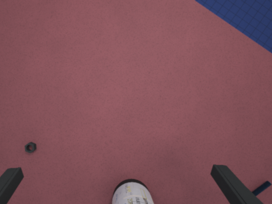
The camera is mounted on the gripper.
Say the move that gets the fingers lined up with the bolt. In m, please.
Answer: 0.247 meters right, 0.172 meters down.
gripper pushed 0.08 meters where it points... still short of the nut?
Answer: Yes.
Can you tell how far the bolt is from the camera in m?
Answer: 0.277 meters.
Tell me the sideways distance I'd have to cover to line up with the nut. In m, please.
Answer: 0.158 meters left.
